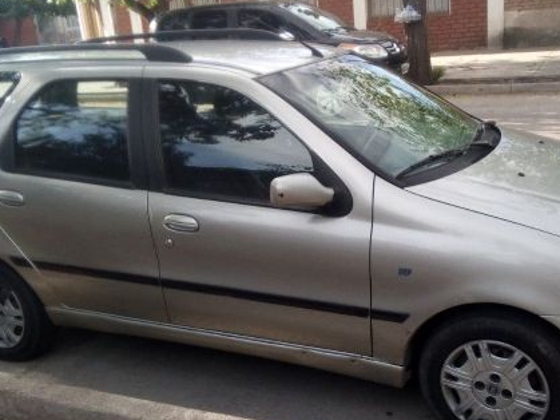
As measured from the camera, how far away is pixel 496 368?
2812 millimetres

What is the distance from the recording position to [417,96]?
13.4ft

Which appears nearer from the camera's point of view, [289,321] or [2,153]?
[289,321]

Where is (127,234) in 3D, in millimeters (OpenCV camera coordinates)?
(-716, 117, 3500)

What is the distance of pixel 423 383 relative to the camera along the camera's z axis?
3.00m

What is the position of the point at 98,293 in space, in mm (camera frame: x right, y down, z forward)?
(-915, 422, 3737)

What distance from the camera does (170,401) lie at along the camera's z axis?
11.7 feet

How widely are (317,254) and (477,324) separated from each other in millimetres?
699

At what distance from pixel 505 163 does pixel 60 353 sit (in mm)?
2630

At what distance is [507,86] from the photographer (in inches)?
481

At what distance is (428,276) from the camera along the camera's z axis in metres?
2.83

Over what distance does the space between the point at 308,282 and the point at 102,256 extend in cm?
111

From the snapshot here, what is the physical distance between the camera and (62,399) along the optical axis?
3.36m

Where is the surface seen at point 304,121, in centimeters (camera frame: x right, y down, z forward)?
(10, -38, 322)

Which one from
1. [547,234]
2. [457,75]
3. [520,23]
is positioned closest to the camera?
[547,234]

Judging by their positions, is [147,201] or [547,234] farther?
[147,201]

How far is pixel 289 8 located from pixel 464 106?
333 centimetres

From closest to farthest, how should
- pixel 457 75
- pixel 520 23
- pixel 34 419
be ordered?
pixel 34 419
pixel 457 75
pixel 520 23

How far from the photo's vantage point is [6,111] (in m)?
3.98

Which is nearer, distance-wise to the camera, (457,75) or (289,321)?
(289,321)

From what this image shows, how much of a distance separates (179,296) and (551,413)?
170cm

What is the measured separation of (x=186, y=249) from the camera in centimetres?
336

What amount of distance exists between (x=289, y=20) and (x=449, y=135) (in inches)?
351
